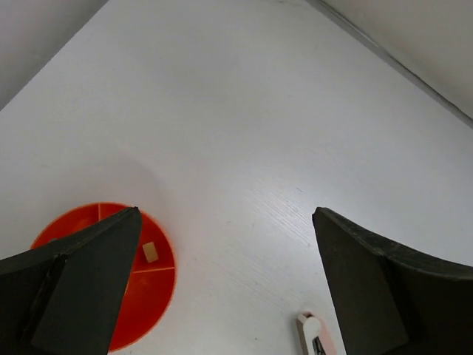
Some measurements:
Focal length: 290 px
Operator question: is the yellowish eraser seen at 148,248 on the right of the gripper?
no
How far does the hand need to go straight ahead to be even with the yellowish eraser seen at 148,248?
2.7 inches
